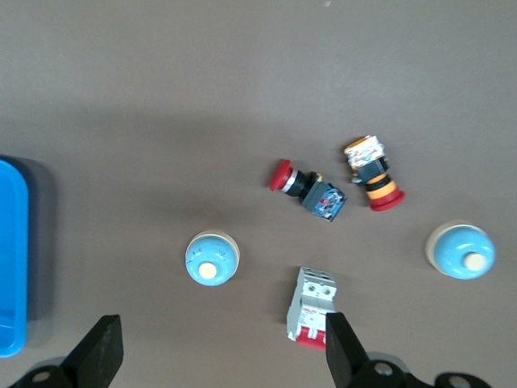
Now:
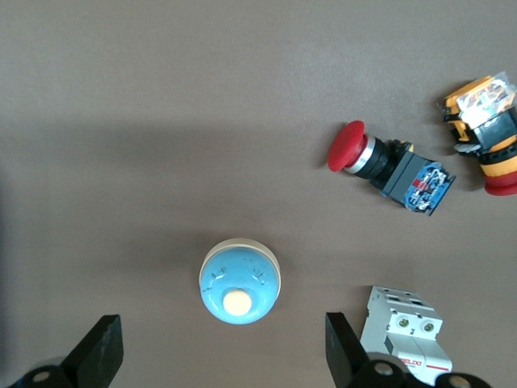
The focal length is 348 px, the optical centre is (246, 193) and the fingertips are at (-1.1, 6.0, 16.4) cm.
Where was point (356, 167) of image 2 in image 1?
[285, 189]
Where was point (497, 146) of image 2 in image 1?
[372, 180]
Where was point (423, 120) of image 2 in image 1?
[333, 160]
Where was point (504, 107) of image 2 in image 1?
[375, 157]
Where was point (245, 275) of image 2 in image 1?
[213, 253]
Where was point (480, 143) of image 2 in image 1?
[361, 178]
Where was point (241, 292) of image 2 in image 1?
[210, 264]
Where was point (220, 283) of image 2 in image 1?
[197, 258]
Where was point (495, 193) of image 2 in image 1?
[374, 209]
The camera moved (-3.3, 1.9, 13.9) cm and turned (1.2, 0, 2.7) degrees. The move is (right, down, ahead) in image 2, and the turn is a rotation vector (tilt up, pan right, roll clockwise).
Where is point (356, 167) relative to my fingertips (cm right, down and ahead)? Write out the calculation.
In image 1: (285, 189)
Lens distortion: small
With the camera's turn undone = (285, 189) rotated by (-1.2, 0, -2.7) degrees = (285, 194)
Parallax in x = 285 - 356 = -71 px
Pixels from centre = 285 - 246 = 39 px
Depth = (focal length × move right - pixels from centre × move ahead) / parallax = (348 × (-3.3) - 39 × 13.9) / (-71) = (-1148.4 - 542.1) / (-71) = -1690.5 / (-71) = 23.8 cm
Right of the camera = (x - centre x) × depth / focal length = (356 - 246) × 23.8 / 348 = 7.5 cm
Down from the camera = (y - centre y) × depth / focal length = (167 - 193) × 23.8 / 348 = -1.8 cm
Offset = (right, down, depth) - fingertips = (7.5, -1.8, 23.8) - (-1.1, 6.0, 16.4) = (8.6, -7.8, 7.4) cm
Between the fingers? no
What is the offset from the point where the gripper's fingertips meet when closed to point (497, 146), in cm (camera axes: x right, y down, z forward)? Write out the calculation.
In image 1: (372, 180)
Lens distortion: small
With the camera's turn undone = (372, 180) rotated by (-1.2, 0, -2.7) degrees = (371, 181)
Parallax in x = 371 - 497 = -126 px
Pixels from centre = 371 - 246 = 125 px
Depth = (focal length × move right - pixels from centre × move ahead) / parallax = (348 × (-3.3) - 125 × 13.9) / (-126) = (-1148.4 - 1737.5) / (-126) = -2885.9 / (-126) = 22.9 cm
Right of the camera ≈ 16.8 cm
Down from the camera ≈ -3.2 cm
Offset = (right, down, depth) - fingertips = (16.8, -3.2, 22.9) - (-1.1, 6.0, 16.4) = (17.9, -9.2, 6.5) cm
Between the fingers? no
